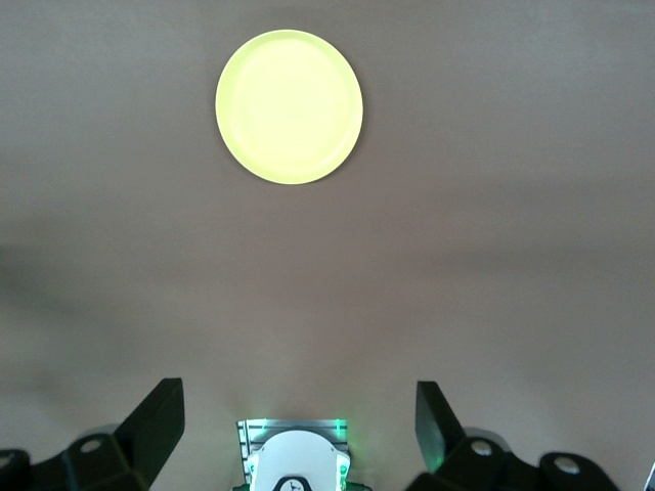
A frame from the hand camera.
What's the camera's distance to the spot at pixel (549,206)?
The spot at pixel (549,206) has a depth from the camera of 0.55 m.
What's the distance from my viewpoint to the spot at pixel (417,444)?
The depth of the spot at pixel (417,444) is 0.71 m.
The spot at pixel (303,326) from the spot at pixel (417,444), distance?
The real-world distance between the spot at pixel (303,326) and the spot at pixel (417,444) is approximately 0.32 m.
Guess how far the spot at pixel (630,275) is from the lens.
The spot at pixel (630,275) lies at roughly 0.59 m from the camera.
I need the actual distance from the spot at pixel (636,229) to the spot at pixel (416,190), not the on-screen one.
The straight-line distance between the spot at pixel (636,229) and the spot at pixel (416,190) is 0.32 m.
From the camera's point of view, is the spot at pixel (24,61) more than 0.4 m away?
Yes.
